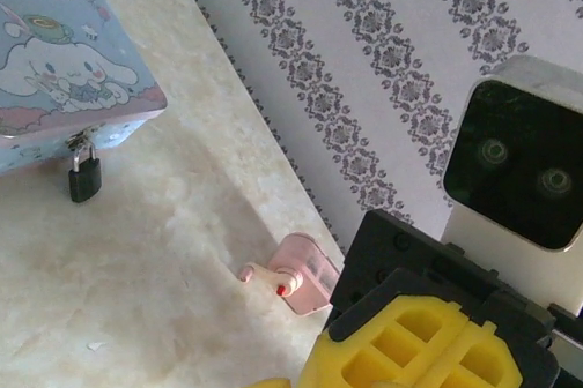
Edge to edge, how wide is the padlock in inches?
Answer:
About 1.0 inches across.
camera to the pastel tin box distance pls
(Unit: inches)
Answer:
12.9 inches, roughly.
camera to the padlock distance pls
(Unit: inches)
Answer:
It's 14.7 inches away.
